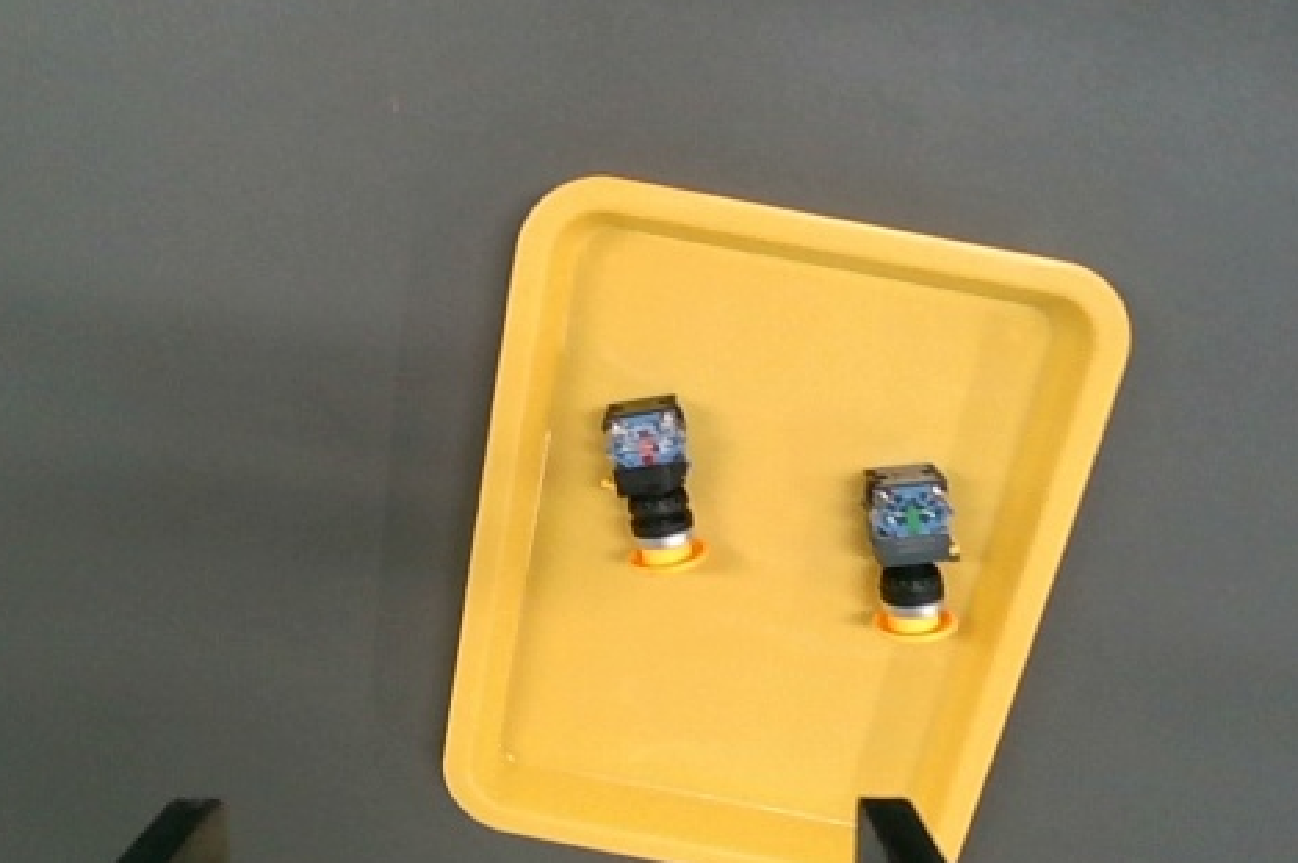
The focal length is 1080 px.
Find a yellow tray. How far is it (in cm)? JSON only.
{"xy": [704, 717], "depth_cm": 55.5}
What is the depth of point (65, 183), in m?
0.496
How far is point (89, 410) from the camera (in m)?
0.530
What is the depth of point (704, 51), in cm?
45.5
